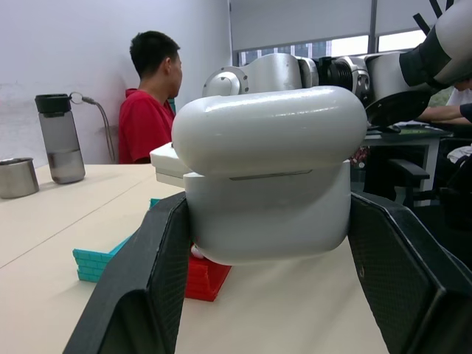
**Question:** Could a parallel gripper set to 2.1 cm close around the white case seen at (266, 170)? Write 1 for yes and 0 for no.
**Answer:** 0

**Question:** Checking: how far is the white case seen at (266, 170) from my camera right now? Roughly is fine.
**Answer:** roughly 8 cm

